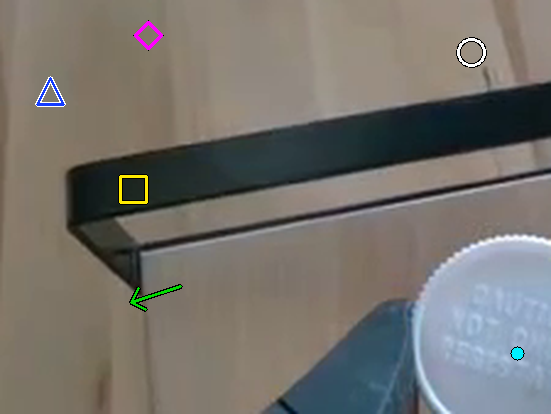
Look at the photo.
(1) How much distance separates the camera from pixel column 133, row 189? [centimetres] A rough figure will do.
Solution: 14
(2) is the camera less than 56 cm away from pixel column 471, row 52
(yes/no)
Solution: Yes
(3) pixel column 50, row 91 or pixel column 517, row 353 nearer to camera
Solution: pixel column 517, row 353
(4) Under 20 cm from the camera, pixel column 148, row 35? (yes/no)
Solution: No
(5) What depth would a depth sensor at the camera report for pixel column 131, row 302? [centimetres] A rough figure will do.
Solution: 33
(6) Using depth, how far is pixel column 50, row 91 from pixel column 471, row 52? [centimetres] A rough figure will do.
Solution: 19
